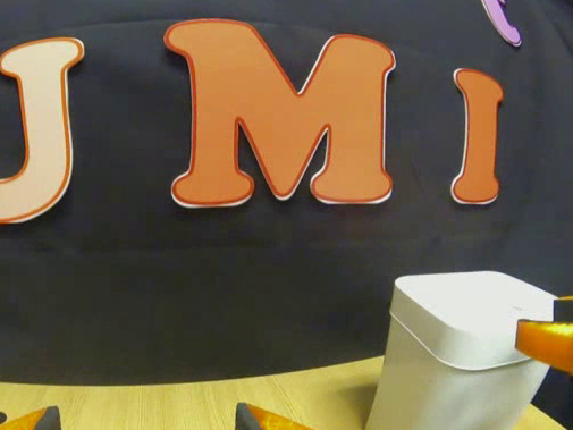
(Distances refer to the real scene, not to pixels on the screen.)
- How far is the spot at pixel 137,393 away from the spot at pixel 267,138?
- 531 millimetres
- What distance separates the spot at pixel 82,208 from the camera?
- 454 millimetres
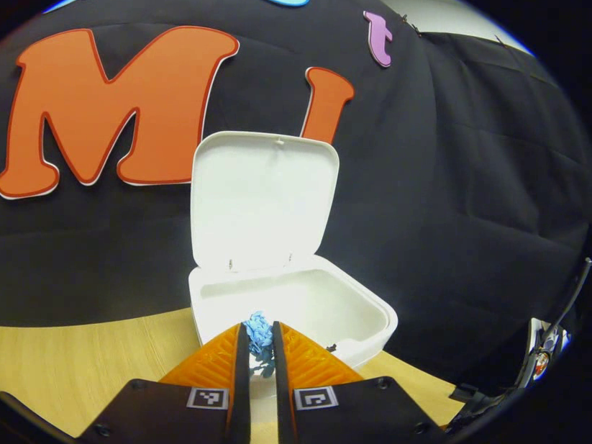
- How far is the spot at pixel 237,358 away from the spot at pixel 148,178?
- 317 millimetres
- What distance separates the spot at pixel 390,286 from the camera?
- 635 millimetres
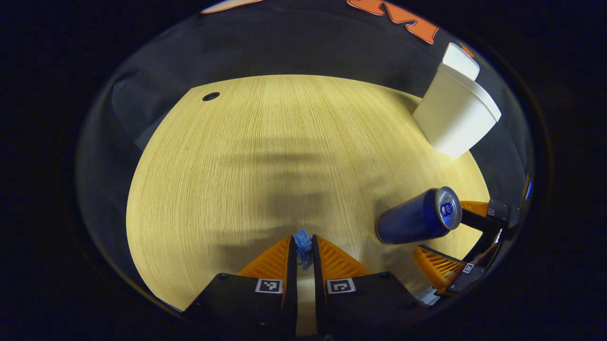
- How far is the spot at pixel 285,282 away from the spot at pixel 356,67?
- 549 millimetres
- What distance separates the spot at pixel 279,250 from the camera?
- 103 millimetres
